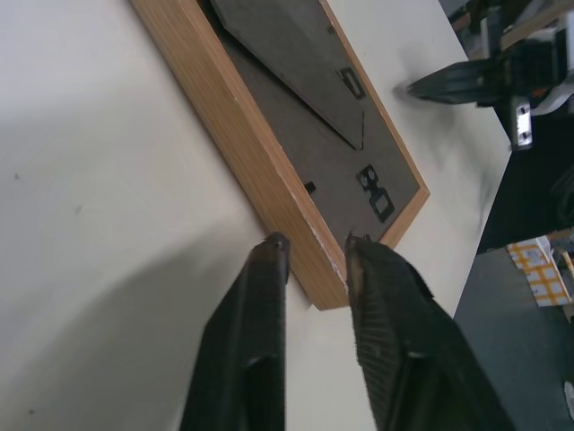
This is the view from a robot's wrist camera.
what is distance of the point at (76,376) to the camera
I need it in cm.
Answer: ~9.7 centimeters
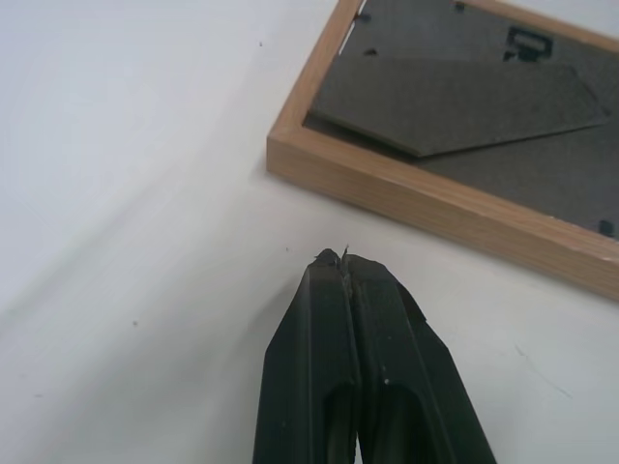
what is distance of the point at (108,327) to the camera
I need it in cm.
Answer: ~11.0 centimeters
